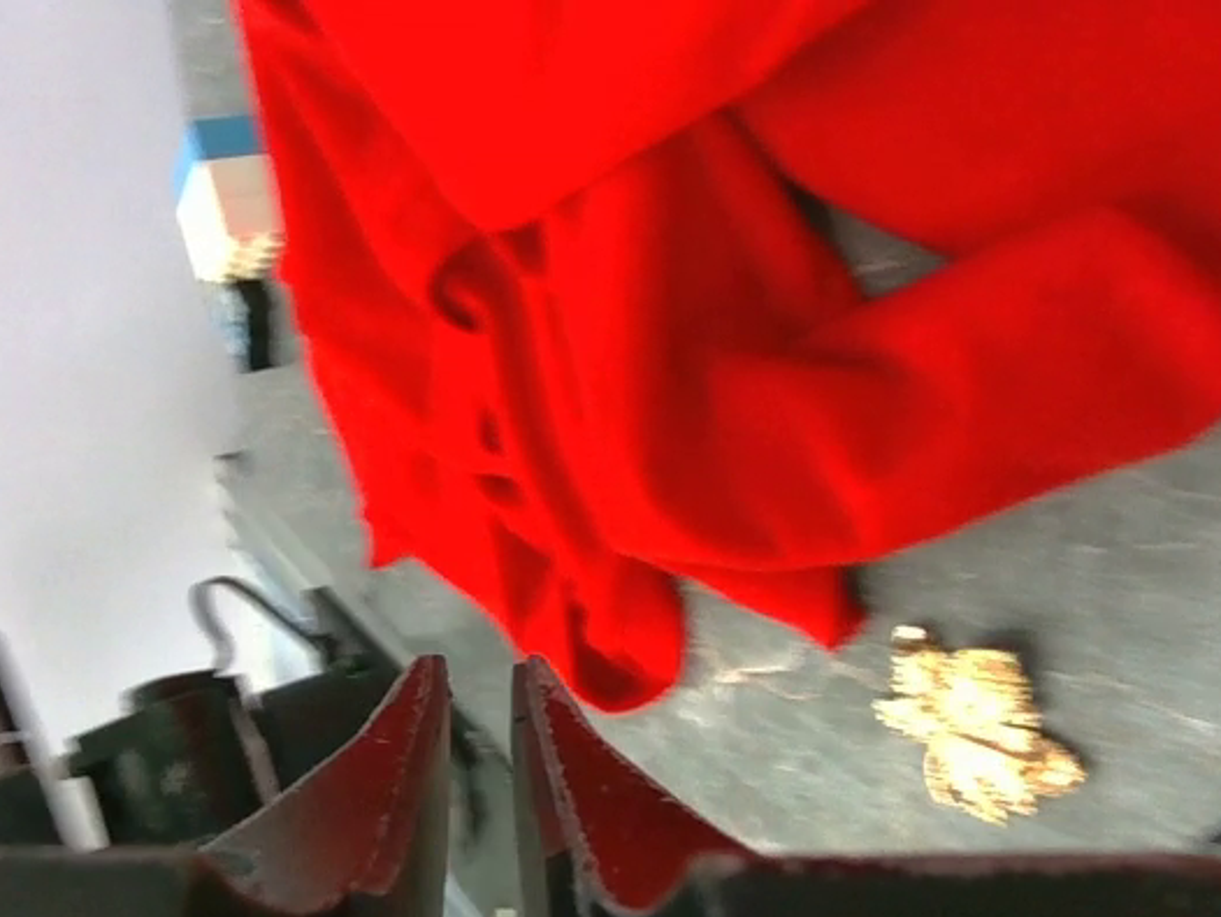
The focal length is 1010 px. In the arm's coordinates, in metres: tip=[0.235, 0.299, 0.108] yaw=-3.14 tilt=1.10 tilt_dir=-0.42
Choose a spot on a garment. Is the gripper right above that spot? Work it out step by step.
Garment: pixel (634, 407)
Spot straight below the gripper: (817, 562)
Error right in the picture ~ -0.035 m
Error up in the picture ~ 0.021 m
Picture right, in the arm's axes = (cos(yaw), sin(yaw)) = (cos(-3.14), sin(-3.14)) = (-1.000, -0.002)
Picture up, in the arm's axes = (-sin(yaw), cos(yaw)) = (0.002, -1.000)
Move = error right * picture right + error up * picture up = -0.035 * (-1.000, -0.002) + 0.021 * (0.002, -1.000) = (0.035, -0.021) m
New position = tip + move = (0.235, 0.299) + (0.035, -0.021) = (0.270, 0.278) m
Distance to move = sqrt(0.035**2 + (-0.021)**2) = 0.041 m
Lined up (within 0.02 m)? 0.041 >= 0.02, so no
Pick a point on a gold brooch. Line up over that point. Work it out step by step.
Gold brooch: pixel (962, 709)
Spot straight below the gripper: (817, 562)
Error right in the picture ~ 0.015 m
Error up in the picture ~ -0.034 m
Picture right, in the arm's axes = (cos(yaw), sin(yaw)) = (cos(-3.14), sin(-3.14)) = (-1.000, -0.002)
Picture up, in the arm's axes = (-sin(yaw), cos(yaw)) = (0.002, -1.000)
Move = error right * picture right + error up * picture up = 0.015 * (-1.000, -0.002) + (-0.034) * (0.002, -1.000) = (-0.015, 0.034) m
New position = tip + move = (0.235, 0.299) + (-0.015, 0.034) = (0.220, 0.333) m
Distance to move = sqrt((-0.015)**2 + 0.034**2) = 0.037 m
Lined up before moving (within 0.02 m)? 0.037 >= 0.02, so no
